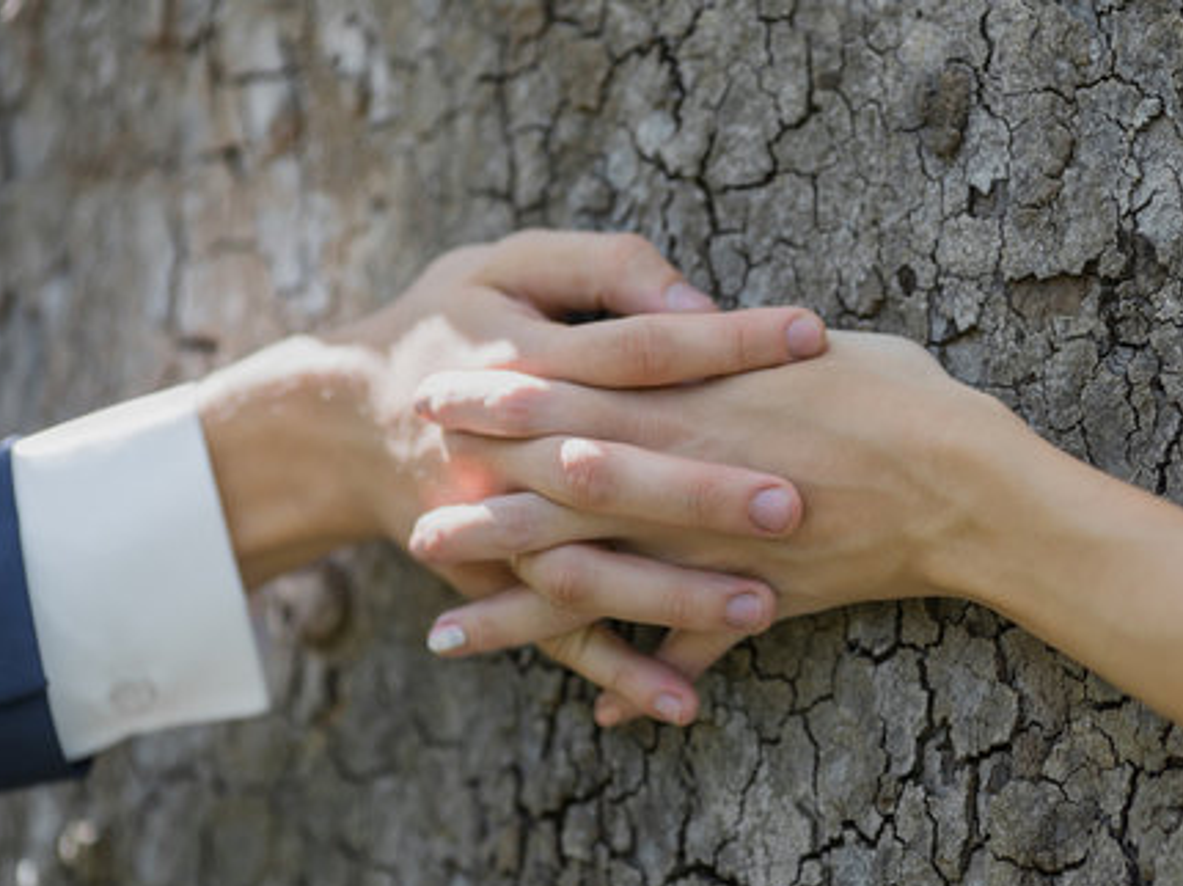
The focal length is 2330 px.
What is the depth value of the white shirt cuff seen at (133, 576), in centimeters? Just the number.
61.5
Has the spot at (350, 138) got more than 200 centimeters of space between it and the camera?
no
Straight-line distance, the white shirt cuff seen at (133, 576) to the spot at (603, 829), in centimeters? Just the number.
14.2
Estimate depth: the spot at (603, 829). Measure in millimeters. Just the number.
619
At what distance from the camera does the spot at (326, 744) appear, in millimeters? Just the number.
685
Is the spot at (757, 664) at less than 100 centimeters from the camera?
yes
